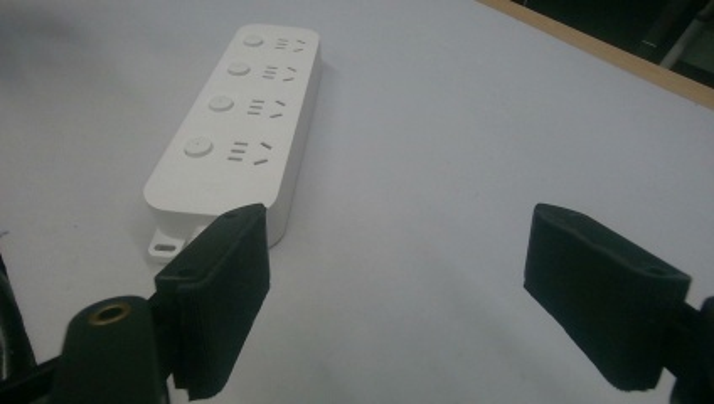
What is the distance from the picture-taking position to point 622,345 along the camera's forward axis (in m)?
0.07

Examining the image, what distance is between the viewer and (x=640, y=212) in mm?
250

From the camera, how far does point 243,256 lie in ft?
0.26

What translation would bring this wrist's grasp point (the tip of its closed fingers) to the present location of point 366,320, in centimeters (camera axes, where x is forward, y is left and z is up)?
(6.9, 0.4, -5.3)

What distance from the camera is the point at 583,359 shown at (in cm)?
17.9

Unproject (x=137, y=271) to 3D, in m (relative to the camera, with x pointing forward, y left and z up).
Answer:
(0.187, 0.113, -0.036)

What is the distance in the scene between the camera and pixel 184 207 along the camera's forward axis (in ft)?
0.58

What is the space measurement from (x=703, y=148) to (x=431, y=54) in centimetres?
24.9

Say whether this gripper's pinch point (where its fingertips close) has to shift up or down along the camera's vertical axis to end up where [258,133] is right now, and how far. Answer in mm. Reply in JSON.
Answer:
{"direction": "up", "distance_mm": 47}

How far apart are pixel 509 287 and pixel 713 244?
15.4 centimetres

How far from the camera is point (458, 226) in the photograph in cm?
22.7

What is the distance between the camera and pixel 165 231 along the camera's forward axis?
18.8 cm

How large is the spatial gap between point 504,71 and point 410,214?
0.729 feet

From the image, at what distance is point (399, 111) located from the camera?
30.0 cm

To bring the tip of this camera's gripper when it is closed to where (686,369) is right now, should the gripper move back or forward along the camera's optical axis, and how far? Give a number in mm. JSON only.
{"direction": "back", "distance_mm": 50}

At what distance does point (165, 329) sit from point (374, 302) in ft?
0.44

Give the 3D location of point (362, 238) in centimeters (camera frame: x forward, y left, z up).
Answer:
(21.4, -0.4, -2.1)

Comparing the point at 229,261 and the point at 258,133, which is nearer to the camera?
the point at 229,261

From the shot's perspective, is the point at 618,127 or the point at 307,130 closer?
the point at 307,130

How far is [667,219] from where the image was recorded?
0.814 feet

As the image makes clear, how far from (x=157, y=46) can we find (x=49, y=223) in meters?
0.20

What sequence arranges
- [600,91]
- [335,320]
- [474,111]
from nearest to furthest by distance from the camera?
1. [335,320]
2. [474,111]
3. [600,91]

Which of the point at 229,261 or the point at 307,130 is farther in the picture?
the point at 307,130

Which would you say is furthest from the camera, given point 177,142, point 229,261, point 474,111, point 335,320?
point 474,111

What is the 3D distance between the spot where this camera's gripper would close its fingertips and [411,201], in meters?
0.13

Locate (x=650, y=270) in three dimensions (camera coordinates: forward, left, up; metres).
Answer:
(0.066, -0.054, -0.013)

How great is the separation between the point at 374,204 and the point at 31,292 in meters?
0.18
